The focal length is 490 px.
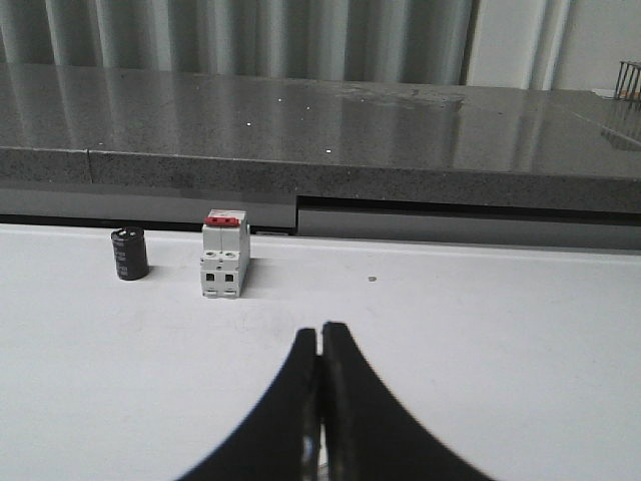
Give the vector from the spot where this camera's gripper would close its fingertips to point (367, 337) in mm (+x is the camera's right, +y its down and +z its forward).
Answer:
(40, 61, 308)

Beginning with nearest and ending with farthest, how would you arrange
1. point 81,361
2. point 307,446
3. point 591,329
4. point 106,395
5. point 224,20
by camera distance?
point 307,446 → point 106,395 → point 81,361 → point 591,329 → point 224,20

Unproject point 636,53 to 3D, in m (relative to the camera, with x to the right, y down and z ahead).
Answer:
(0.708, -0.388, 1.100)

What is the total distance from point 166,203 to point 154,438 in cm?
30.9

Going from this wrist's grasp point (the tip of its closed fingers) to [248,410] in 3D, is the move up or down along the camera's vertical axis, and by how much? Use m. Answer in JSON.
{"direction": "down", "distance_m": 0.095}

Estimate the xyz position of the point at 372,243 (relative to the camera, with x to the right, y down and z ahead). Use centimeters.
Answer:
(6.5, 1.7, 58.6)

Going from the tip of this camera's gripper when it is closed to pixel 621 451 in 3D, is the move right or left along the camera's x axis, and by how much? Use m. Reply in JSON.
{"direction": "right", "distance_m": 0.198}

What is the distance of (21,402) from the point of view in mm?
342

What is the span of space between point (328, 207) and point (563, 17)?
2.657ft

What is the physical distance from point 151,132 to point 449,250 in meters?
0.395

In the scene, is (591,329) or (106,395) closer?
(106,395)

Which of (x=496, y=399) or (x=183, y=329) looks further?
(x=183, y=329)

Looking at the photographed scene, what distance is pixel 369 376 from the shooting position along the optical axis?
0.089 m

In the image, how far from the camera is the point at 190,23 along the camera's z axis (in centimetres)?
109.5

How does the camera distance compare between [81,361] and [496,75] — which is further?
[496,75]

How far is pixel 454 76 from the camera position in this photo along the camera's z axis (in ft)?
3.670

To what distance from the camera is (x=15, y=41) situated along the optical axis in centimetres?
109.9

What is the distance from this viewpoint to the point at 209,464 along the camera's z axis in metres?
0.064

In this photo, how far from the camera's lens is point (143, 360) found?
1.266ft

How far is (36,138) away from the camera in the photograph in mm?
577

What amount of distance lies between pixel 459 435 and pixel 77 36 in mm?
1148

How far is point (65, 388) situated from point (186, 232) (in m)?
0.257

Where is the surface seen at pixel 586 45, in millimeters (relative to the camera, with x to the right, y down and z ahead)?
(590, -401, 1090)

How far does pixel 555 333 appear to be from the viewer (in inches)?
17.44

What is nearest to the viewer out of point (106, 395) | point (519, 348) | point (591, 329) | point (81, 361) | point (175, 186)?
point (106, 395)

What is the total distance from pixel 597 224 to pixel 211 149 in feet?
1.505

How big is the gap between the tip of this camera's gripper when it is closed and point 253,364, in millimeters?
286
